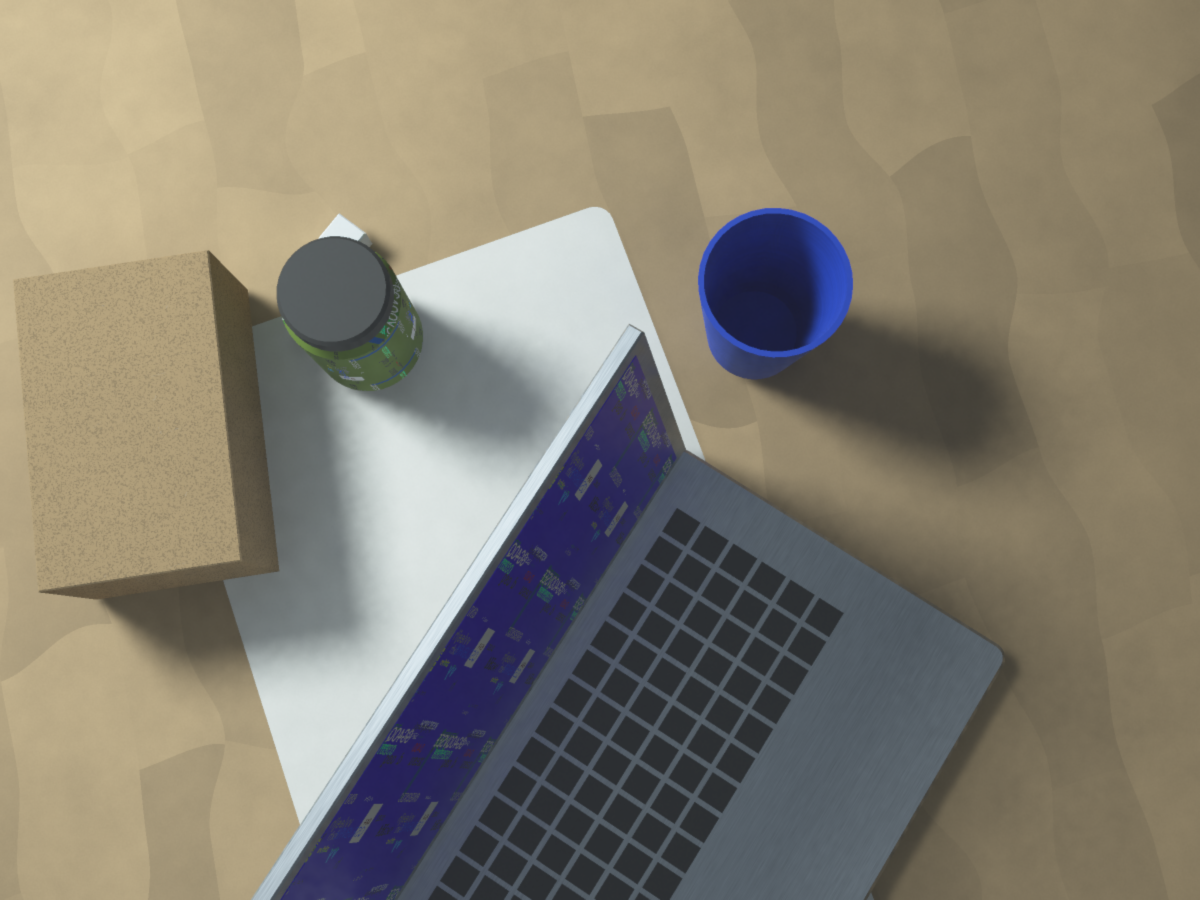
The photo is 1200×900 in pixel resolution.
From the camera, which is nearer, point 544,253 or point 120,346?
point 120,346

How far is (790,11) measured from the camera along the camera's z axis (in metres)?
0.802

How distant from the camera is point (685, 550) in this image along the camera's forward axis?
0.736 metres

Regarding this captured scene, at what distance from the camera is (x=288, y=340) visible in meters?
0.771

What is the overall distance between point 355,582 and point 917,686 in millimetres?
325

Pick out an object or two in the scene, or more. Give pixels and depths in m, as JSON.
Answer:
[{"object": "jar", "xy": [349, 313], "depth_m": 0.663}, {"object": "laptop", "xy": [646, 696], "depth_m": 0.721}]

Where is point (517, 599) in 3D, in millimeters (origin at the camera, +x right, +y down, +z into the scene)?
(-38, 69, 600)

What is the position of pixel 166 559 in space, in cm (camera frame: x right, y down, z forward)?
(-22.6, 5.7, 67.3)

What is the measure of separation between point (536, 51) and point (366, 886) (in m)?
0.496

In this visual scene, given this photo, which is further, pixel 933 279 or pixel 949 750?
pixel 933 279

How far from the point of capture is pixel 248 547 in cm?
68.9

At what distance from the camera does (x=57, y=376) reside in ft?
2.261

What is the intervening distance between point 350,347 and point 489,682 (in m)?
0.187

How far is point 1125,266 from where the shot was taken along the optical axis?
77.3 cm

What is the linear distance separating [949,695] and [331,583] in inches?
14.03

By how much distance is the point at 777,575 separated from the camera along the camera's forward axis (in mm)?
732

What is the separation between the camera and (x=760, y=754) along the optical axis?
2.351 feet
